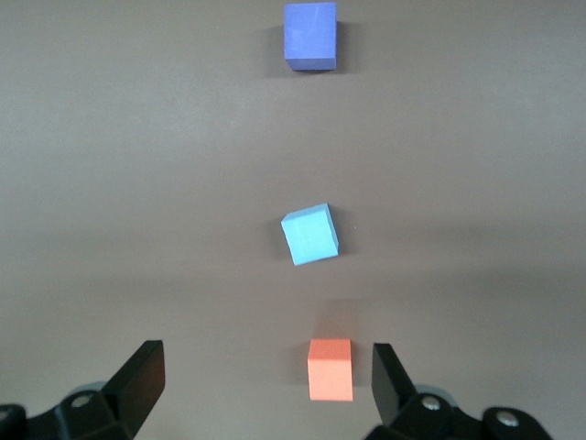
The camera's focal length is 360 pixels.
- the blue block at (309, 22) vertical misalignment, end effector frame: 259 mm up
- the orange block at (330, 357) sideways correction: 65 mm right
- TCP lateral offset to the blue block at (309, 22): 30 mm right
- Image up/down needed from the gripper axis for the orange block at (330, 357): Down
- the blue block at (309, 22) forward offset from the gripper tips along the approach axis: 273 mm
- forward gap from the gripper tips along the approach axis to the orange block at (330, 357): 324 mm
